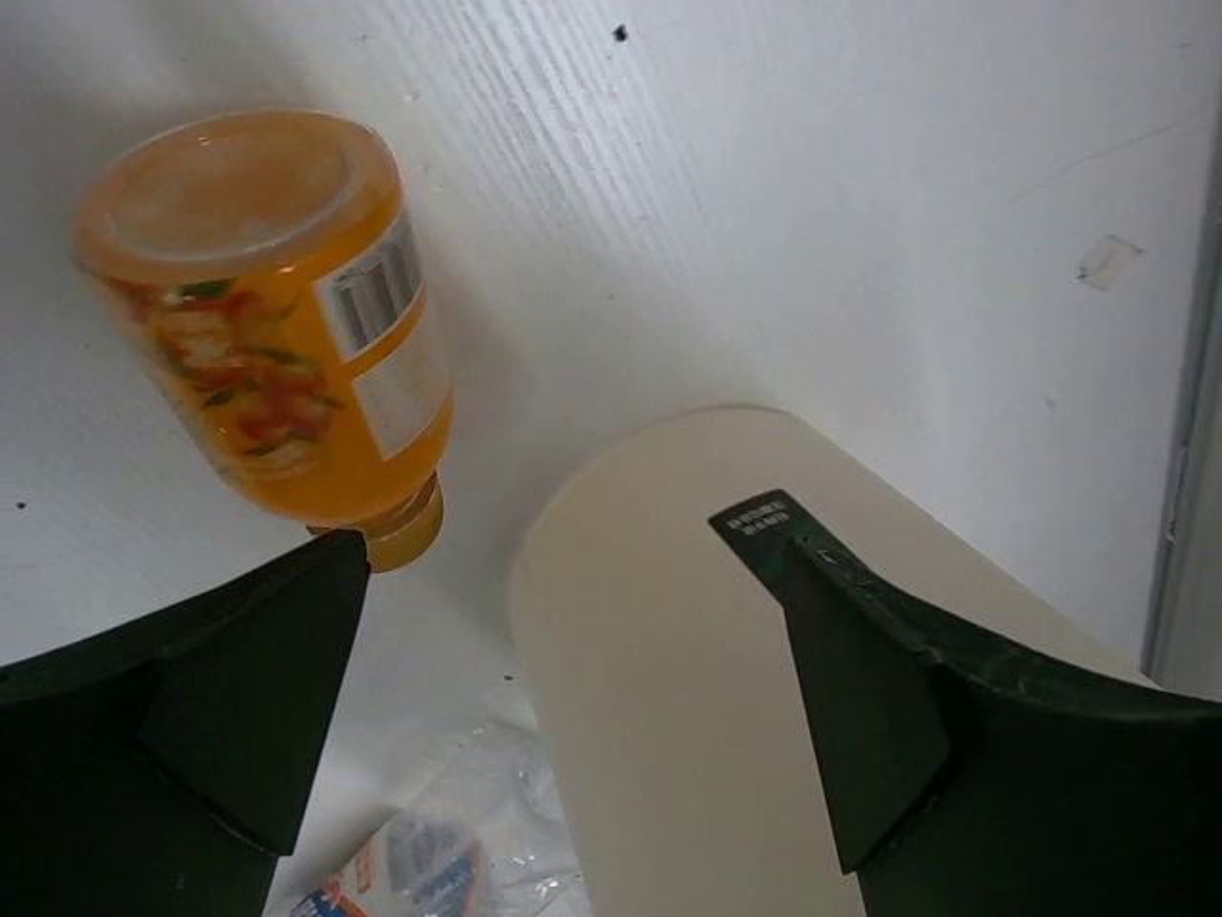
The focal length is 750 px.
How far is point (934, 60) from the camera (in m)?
0.235
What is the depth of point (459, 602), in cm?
29.0
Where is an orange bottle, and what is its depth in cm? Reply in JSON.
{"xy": [243, 243], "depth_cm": 13.6}
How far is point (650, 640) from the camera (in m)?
0.205
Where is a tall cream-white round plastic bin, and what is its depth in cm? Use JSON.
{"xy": [652, 639], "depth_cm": 20.5}
